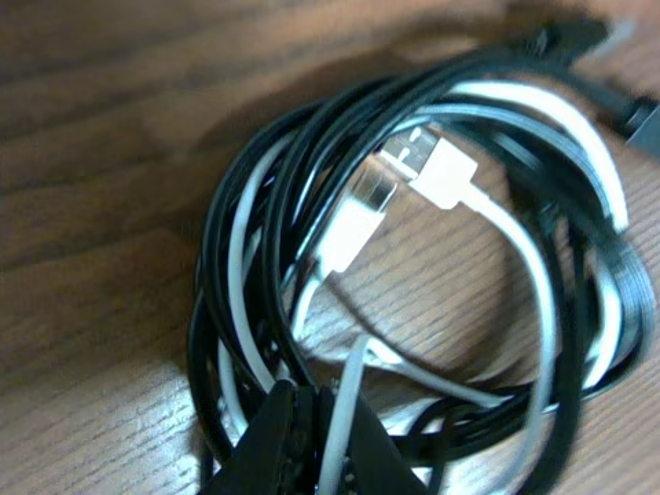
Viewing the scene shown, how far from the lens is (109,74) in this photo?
0.308 feet

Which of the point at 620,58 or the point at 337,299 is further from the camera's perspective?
the point at 620,58

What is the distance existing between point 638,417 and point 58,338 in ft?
0.64

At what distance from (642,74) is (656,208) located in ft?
0.15

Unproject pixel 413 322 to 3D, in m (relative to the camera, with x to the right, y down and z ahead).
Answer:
(0.024, 0.022, 0.129)

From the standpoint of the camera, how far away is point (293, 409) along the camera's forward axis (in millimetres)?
82

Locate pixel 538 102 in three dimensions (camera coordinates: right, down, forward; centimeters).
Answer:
(5.0, -3.5, 10.8)

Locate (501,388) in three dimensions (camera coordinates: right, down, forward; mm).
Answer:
(52, 43, 138)

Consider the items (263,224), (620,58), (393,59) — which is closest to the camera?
(263,224)

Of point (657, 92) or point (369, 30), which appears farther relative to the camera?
point (657, 92)

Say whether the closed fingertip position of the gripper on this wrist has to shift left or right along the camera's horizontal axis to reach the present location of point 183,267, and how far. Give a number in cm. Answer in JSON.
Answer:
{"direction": "left", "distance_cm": 3.1}

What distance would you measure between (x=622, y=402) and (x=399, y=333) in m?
0.10

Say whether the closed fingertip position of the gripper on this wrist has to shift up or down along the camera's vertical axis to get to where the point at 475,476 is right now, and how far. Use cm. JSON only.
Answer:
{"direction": "down", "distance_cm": 4.1}

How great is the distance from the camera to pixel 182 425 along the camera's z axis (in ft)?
0.36

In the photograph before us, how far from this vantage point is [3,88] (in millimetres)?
88

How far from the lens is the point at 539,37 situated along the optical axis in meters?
0.12

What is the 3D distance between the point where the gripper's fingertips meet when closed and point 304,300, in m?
0.03

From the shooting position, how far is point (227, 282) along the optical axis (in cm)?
9.5

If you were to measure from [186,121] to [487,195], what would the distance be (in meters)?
0.09

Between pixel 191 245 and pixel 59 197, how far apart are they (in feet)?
0.10

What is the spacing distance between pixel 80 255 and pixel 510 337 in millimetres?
124

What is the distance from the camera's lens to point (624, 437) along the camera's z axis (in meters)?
0.17

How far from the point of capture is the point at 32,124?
3.56 inches

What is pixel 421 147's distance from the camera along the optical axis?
112mm

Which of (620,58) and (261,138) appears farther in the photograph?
(620,58)

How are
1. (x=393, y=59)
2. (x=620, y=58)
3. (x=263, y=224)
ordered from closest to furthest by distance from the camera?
(x=263, y=224)
(x=393, y=59)
(x=620, y=58)

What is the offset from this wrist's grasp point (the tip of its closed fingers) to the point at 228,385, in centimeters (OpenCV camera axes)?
(-1.9, -0.3, 0.3)
